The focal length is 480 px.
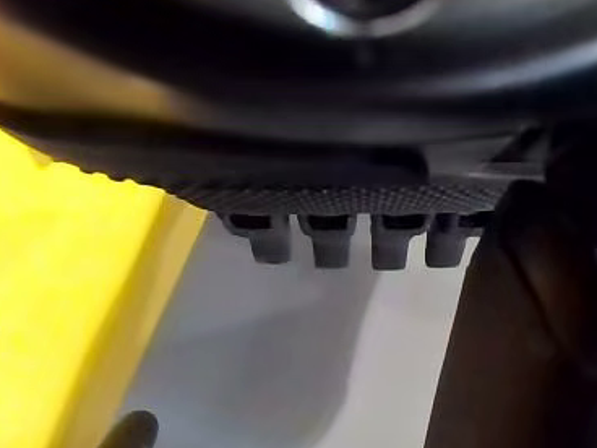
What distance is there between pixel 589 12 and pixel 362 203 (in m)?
0.040

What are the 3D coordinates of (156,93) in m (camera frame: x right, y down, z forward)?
(-0.014, -0.013, 0.055)

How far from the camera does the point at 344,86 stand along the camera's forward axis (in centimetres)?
5.1

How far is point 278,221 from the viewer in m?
0.104

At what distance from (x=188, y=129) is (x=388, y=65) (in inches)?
0.93

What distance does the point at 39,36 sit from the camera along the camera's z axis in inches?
2.07

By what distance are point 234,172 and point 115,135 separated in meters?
0.014

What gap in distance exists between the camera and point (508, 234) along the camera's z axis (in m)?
0.056

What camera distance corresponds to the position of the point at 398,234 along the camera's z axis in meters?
0.105

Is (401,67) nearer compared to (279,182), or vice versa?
(401,67)

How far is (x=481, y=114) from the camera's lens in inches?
1.95

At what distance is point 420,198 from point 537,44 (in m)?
0.030

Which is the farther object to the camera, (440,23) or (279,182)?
(279,182)

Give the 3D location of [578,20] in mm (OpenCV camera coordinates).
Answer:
(25, -18, 44)

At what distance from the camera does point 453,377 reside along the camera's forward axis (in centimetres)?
6.5

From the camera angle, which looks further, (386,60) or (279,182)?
(279,182)

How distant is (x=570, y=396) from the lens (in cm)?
4.2

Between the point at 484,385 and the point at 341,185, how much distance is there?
0.032 meters

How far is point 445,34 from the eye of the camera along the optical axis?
0.154ft

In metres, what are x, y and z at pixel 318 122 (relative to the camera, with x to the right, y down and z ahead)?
(0.002, -0.011, 0.054)
